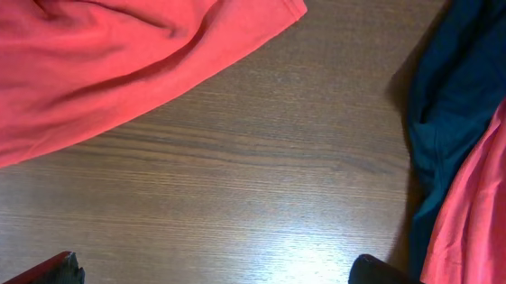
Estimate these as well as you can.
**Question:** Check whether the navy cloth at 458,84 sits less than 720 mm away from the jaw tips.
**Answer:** yep

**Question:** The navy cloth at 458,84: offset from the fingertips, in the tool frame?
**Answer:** 240 mm right, then 22 mm up, then 223 mm forward

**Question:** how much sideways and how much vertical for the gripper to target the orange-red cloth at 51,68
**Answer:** 159 mm left, then 37 mm up

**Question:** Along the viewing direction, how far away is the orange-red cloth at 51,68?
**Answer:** 281 mm

